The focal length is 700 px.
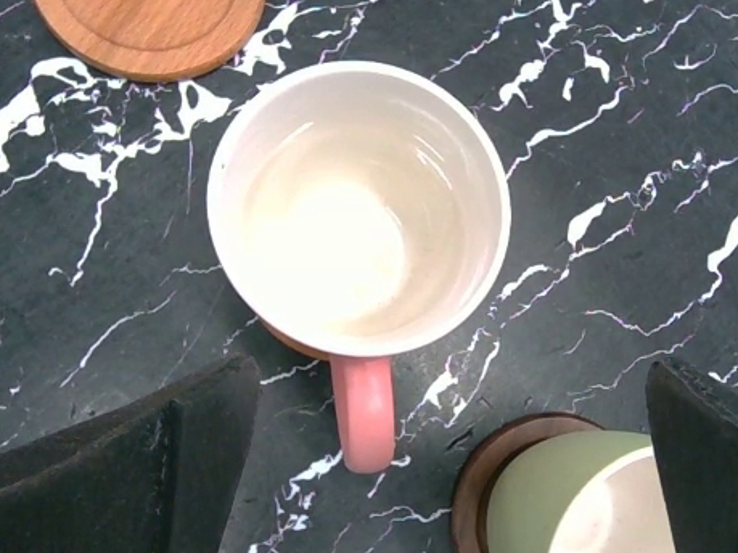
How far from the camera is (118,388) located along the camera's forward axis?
288 millimetres

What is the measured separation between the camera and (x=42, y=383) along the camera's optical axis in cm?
28.6

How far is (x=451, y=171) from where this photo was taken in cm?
21.9

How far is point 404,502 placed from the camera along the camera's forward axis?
29.2 cm

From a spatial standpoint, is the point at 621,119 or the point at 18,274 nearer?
the point at 18,274

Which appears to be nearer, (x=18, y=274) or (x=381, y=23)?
(x=18, y=274)

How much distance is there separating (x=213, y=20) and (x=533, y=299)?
7.05 inches

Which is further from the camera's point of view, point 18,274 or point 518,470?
point 18,274

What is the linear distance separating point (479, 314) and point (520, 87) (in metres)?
0.107

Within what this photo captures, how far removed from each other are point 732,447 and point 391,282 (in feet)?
0.661

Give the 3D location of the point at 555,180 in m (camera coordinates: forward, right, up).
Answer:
(0.314, 0.086, 0.044)

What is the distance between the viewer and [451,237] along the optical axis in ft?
0.775

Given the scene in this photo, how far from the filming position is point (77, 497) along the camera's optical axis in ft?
0.295

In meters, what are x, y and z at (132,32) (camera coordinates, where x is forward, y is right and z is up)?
(0.298, -0.092, 0.097)

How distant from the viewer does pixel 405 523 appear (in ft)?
0.953

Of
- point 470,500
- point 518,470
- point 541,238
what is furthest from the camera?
point 541,238

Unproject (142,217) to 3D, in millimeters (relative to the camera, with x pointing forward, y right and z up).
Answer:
(296, -88, 23)

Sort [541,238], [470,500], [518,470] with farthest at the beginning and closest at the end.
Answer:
[541,238]
[470,500]
[518,470]

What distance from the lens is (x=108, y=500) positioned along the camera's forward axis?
96 millimetres

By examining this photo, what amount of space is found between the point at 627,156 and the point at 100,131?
22.9cm

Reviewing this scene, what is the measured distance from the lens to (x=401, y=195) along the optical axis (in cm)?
27.5

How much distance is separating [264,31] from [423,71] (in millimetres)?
70

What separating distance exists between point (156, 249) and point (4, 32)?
0.103 m
